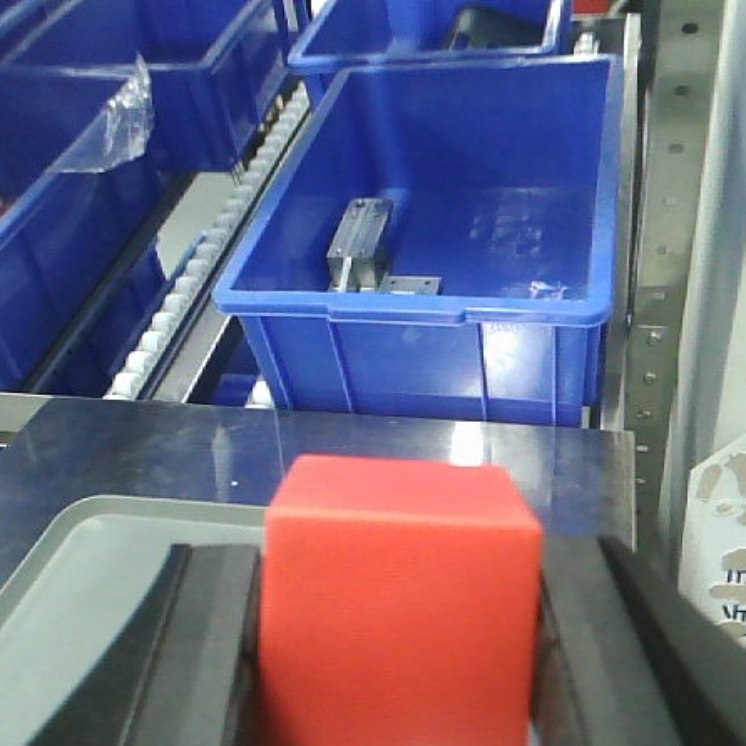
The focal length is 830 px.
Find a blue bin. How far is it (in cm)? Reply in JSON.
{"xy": [499, 179], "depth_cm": 108.2}
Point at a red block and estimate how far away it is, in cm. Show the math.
Position in the image: (402, 564)
Edge pixels: (262, 612), (536, 628)
Span in the image = √((536 - 262)² + (628 - 612)²) = 274 px
True span ≈ 3.4 cm
Distance from the camera = focal length × true span / span in the image = 830 × 3.4 / 274 = 10.3 cm
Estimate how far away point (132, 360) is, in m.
0.934
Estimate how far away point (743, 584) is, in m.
1.071
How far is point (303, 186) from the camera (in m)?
0.900
